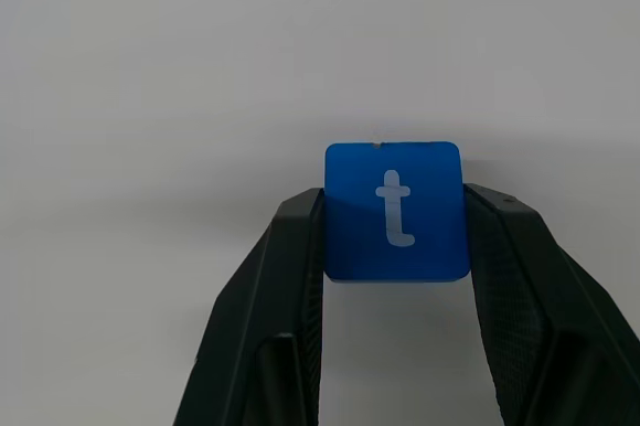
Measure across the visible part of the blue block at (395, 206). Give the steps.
Physical size: about 3.0 cm
Edges: (395, 144), (397, 281)
Apparent size = sqrt((397 - 395)^2 + (281 - 144)^2) = 137 px
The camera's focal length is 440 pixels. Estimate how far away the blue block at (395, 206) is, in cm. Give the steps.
Depth = focal length * physical size / apparent size = 440 * 3.0 / 137 = 9.6 cm
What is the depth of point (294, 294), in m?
0.063
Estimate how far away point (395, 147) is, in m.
0.099
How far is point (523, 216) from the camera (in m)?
0.076
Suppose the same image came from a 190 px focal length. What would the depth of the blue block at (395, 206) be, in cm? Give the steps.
Depth = focal length * physical size / apparent size = 190 * 3.0 / 137 = 4.2 cm
